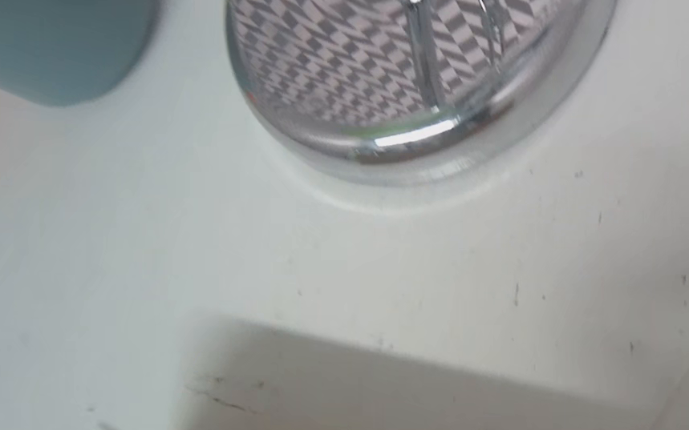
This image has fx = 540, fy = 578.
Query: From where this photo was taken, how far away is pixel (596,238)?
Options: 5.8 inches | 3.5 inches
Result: 5.8 inches
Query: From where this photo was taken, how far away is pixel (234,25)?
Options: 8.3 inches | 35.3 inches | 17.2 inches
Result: 8.3 inches
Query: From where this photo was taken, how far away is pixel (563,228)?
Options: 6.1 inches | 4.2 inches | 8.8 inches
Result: 6.1 inches
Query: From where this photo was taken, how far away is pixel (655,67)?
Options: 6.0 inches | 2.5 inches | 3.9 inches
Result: 6.0 inches
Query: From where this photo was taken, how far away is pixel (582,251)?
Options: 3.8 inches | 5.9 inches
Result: 5.9 inches
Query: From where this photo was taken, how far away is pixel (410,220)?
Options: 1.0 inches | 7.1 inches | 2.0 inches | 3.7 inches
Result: 7.1 inches
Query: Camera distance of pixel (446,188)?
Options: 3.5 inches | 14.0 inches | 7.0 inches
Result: 7.0 inches
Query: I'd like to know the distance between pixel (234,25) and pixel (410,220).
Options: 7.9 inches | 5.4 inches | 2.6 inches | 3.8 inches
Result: 3.8 inches
